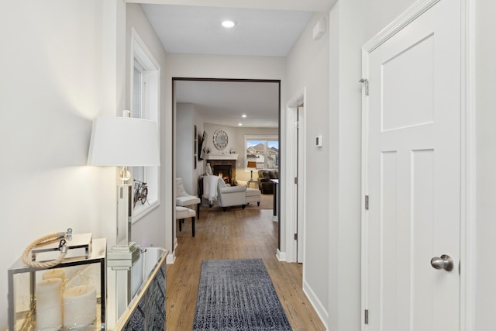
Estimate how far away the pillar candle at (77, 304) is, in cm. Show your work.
Endpoints: (79, 285), (79, 328)
Real size ≈ 14.8 cm
Apparent size = 328 - 285 = 43 px
Focal length ≈ 280 px
Depth = focal length · real size / apparent size = 280 · 14.8 / 43 = 96.4 cm
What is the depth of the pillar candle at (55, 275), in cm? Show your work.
Endpoints: (42, 273), (65, 279)
Real size ≈ 8.2 cm
Apparent size = √((65 - 42)² + (279 - 273)²) = 24 px
Depth = focal length · real size / apparent size = 280 · 8.2 / 24 = 95.7 cm
